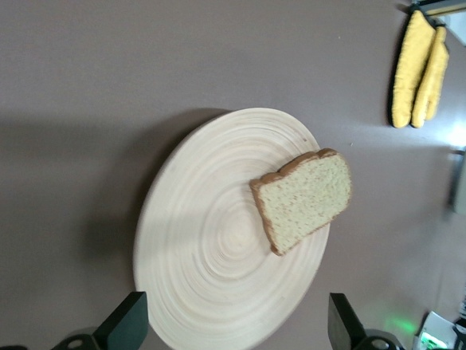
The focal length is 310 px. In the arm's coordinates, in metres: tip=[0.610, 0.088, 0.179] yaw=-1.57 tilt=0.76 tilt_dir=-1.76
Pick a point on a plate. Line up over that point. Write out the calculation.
Plate: at (221, 292)
Spot straight below the gripper: (115, 231)
Error right in the image ≈ 0.113 m
Error up in the image ≈ -0.107 m
Image right, in the arm's axes = (cos(yaw), sin(yaw)) = (cos(-1.57), sin(-1.57)) = (0.001, -1.000)
Image up, in the arm's axes = (-sin(yaw), cos(yaw)) = (1.000, 0.001)
Move = error right × image right + error up × image up = 0.113 × (0.001, -1.000) + (-0.107) × (1.000, 0.001) = (-0.107, -0.113) m
New position = tip + move = (0.610, 0.088) + (-0.107, -0.113) = (0.503, -0.025) m
Distance to move = √((-0.107)² + (-0.113)²) = 0.156 m
Lined up before the move (within 0.02 m)? 0.156 ≥ 0.02, so no
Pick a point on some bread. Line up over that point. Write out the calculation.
Bread: at (299, 198)
Spot straight below the gripper: (115, 231)
Error right in the image ≈ 0.226 m
Error up in the image ≈ -0.001 m
Image right, in the arm's axes = (cos(yaw), sin(yaw)) = (cos(-1.57), sin(-1.57)) = (0.001, -1.000)
Image up, in the arm's axes = (-sin(yaw), cos(yaw)) = (1.000, 0.001)
Move = error right × image right + error up × image up = 0.226 × (0.001, -1.000) + (-0.001) × (1.000, 0.001) = (-0.001, -0.226) m
New position = tip + move = (0.610, 0.088) + (-0.001, -0.226) = (0.609, -0.138) m
Distance to move = √((-0.001)² + (-0.226)²) = 0.226 m
Lined up before the move (within 0.02 m)? 0.226 ≥ 0.02, so no
